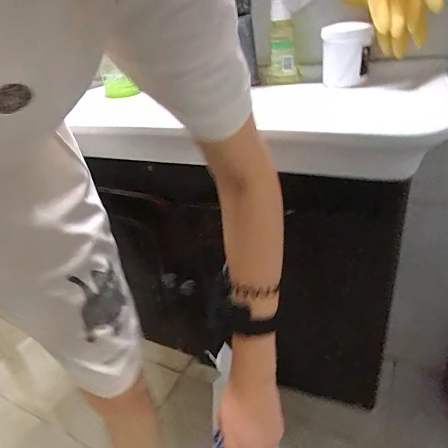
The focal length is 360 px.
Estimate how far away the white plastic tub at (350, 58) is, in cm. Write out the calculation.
Edges: (346, 21), (346, 87)
Real size ≈ 12.9 cm
Size in the image = 87 - 21 = 66 px
Distance = focal length * real size / size in the image = 360 * 12.9 / 66 = 70.4 cm
